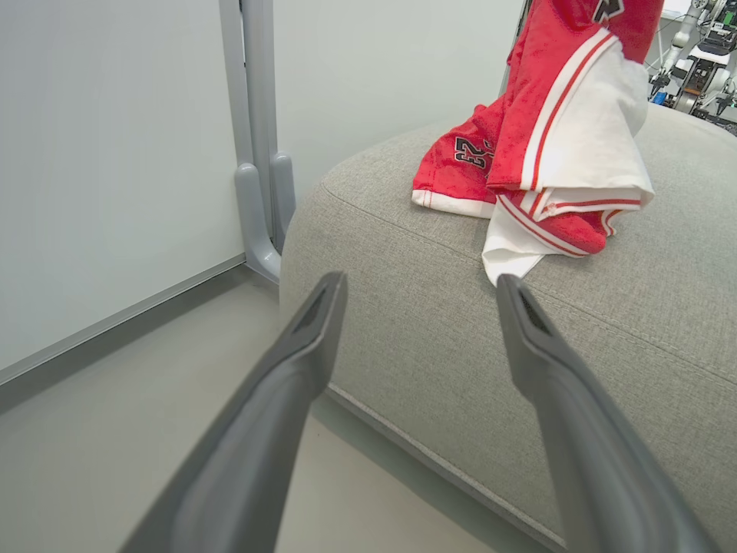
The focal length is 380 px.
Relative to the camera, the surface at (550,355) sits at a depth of 2.8 inches.
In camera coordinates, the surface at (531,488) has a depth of 12.1 inches.
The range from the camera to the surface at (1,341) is 17.7 inches.
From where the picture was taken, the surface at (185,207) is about 21.9 inches away.
